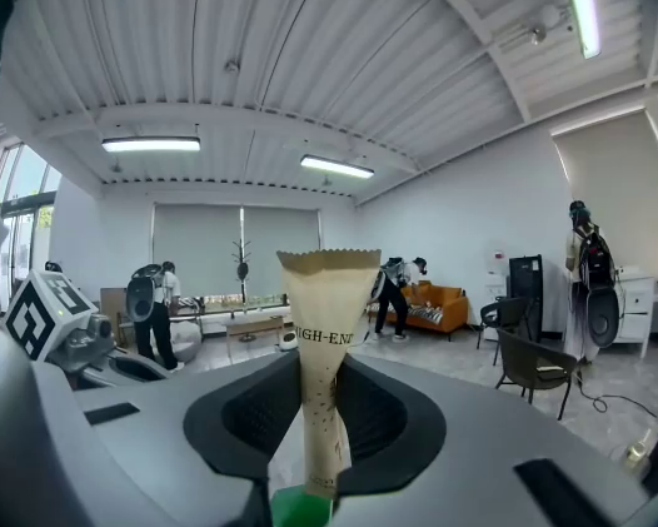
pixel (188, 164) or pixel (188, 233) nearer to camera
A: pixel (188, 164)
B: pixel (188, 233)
A: pixel (188, 164)
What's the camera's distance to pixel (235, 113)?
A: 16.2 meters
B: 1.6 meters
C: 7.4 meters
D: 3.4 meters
B: 1.6 meters
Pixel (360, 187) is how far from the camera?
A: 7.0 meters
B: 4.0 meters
B: 4.0 meters
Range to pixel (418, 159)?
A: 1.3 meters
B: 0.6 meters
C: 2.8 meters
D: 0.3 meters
C: 2.8 meters
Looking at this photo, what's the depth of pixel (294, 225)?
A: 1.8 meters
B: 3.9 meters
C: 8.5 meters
B: 3.9 meters
